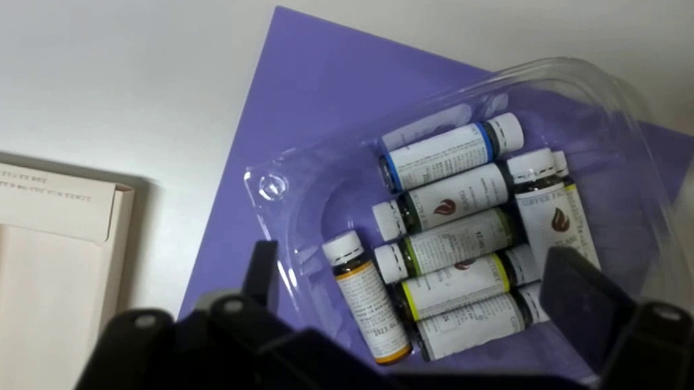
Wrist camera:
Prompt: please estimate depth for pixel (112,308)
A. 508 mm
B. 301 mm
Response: B

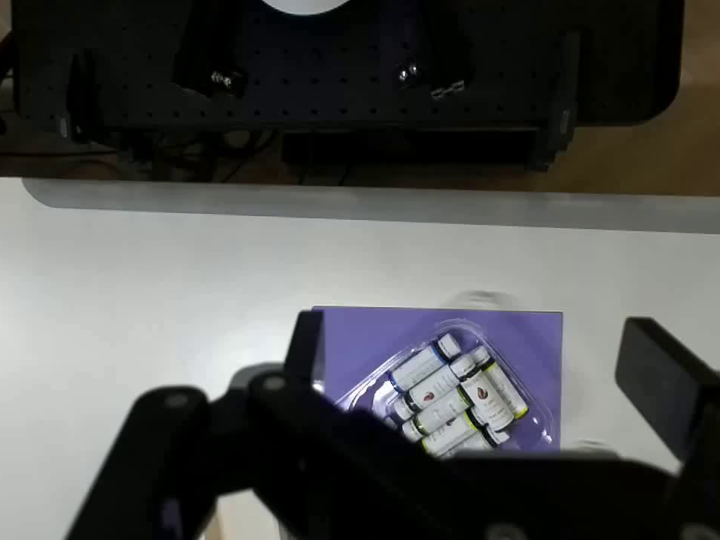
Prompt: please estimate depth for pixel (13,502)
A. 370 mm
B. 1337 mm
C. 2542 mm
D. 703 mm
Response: D

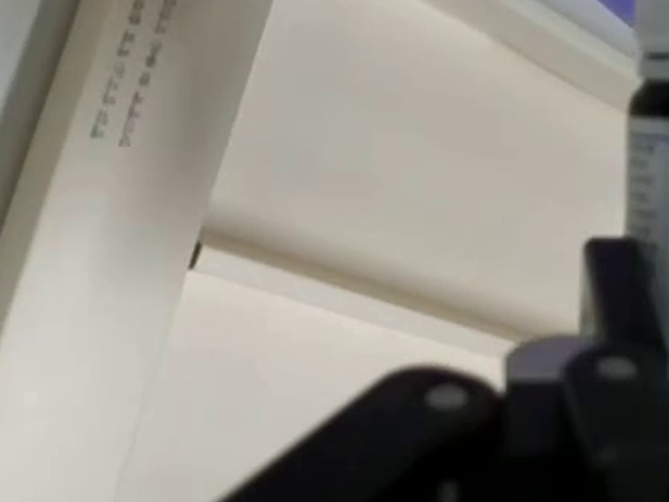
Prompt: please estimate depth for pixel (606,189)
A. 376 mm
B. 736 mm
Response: A

